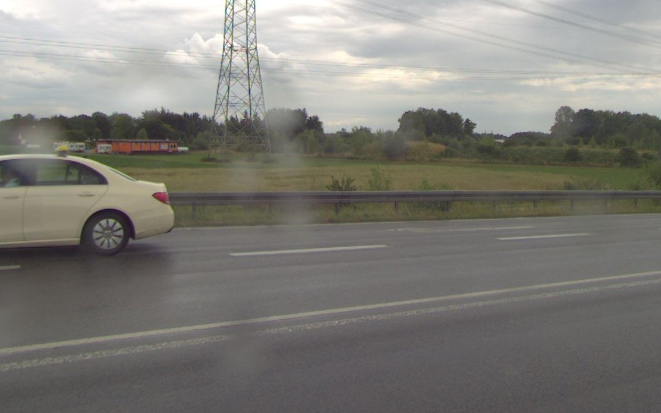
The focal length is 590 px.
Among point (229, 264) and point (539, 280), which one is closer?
point (539, 280)

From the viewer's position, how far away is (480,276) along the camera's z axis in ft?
25.0

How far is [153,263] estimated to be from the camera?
9010mm

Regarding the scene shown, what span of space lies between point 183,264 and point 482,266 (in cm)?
457

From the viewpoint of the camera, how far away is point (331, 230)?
11.7 m

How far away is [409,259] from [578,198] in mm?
15057

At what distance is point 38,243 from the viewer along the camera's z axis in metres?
8.27

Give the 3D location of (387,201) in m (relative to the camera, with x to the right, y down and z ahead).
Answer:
(1.57, -0.16, 16.53)

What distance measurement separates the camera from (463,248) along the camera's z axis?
994 centimetres

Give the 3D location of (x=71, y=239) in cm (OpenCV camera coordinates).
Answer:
(-378, 45, 842)

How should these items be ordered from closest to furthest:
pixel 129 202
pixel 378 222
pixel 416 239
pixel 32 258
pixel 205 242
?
pixel 32 258, pixel 129 202, pixel 205 242, pixel 416 239, pixel 378 222

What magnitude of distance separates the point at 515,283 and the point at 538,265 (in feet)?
4.62

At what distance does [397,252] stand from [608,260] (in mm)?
3122

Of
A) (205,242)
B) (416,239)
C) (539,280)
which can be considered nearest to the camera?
(539,280)

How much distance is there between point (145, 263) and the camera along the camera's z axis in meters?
8.95

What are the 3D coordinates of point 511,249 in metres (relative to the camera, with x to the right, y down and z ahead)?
(3.01, 0.68, 9.99)

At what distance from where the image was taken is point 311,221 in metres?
13.1

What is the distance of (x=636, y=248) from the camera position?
1073 centimetres

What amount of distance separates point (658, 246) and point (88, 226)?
389 inches

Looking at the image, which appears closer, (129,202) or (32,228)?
(32,228)

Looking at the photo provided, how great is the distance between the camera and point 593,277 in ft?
25.6

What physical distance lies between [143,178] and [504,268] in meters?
5.46

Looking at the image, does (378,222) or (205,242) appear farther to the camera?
(378,222)
